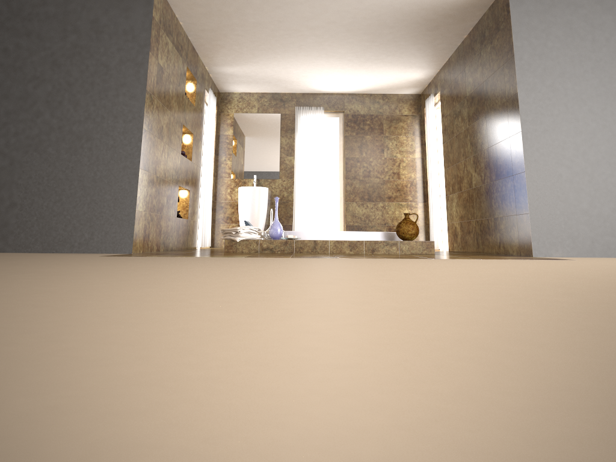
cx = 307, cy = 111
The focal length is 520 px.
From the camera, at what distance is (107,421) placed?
13.8 inches

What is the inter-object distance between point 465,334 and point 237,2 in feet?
16.3

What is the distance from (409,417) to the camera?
36 cm

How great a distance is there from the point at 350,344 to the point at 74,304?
2.02ft

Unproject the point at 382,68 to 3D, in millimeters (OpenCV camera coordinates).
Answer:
(1058, -606, 7400)

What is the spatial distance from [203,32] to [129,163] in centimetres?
217

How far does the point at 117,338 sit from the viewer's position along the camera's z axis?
25.2 inches

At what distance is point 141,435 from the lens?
1.07 ft

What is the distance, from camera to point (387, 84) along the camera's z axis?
8.14 metres

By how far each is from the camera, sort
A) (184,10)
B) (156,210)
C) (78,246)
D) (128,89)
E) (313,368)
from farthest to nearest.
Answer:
1. (184,10)
2. (156,210)
3. (128,89)
4. (78,246)
5. (313,368)

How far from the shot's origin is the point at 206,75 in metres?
7.47

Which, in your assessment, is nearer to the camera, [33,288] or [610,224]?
[33,288]

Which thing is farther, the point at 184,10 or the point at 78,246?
the point at 184,10

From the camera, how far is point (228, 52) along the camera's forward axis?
681 centimetres

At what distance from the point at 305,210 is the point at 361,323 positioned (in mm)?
7460

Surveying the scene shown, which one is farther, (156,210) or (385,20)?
(385,20)

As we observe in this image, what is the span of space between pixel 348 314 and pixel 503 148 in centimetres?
452

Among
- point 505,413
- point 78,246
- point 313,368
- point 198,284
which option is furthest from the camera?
point 78,246

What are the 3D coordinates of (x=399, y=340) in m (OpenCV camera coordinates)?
(0.11, 0.28, 0.64)

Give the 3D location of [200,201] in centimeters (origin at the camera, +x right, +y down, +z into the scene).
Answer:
(-166, 138, 800)

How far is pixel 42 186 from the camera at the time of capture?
4454 mm

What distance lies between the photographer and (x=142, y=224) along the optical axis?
4.58m

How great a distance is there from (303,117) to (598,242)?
497 centimetres
